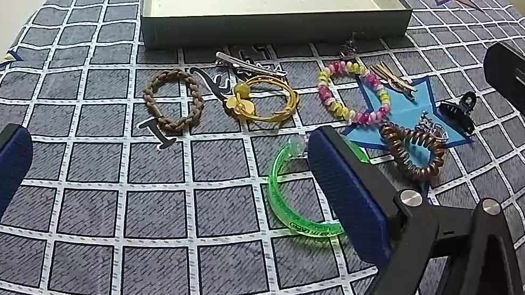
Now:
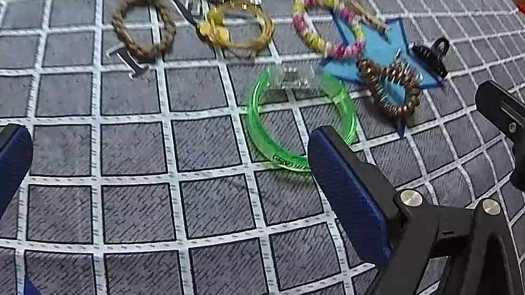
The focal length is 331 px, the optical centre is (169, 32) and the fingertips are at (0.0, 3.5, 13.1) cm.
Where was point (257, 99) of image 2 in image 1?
[278, 169]
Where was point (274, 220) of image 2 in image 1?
[288, 284]
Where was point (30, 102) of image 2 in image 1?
[62, 167]
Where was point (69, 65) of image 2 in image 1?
[100, 135]
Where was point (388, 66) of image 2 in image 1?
[413, 128]
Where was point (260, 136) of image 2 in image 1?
[279, 204]
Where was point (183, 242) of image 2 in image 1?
out of view
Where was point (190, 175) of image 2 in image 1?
[209, 240]
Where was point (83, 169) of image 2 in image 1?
[107, 230]
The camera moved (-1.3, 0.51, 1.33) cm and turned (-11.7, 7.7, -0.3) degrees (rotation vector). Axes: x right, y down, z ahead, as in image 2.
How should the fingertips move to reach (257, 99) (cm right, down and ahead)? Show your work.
Same point in image 1: (278, 169)
Lens distortion: too large to triangulate
Depth ~ 19.3 cm
Right of the camera ~ 5.3 cm
Down from the camera ~ 4.1 cm
Offset = (right, down, depth) - fingertips = (5.3, 4.1, 19.3) - (0.0, 3.5, 13.1) = (5.3, 0.6, 6.2) cm
If I closed now, would that point be between the fingertips? no
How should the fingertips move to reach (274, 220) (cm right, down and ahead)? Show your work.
Same point in image 1: (288, 284)
Lens distortion: too large to triangulate
Depth ~ 15.4 cm
Right of the camera ~ 5.8 cm
Down from the camera ~ 10.3 cm
Offset = (right, down, depth) - fingertips = (5.8, 10.3, 15.4) - (0.0, 3.5, 13.1) = (5.8, 6.8, 2.3) cm
If I closed now, would that point be between the fingertips? no
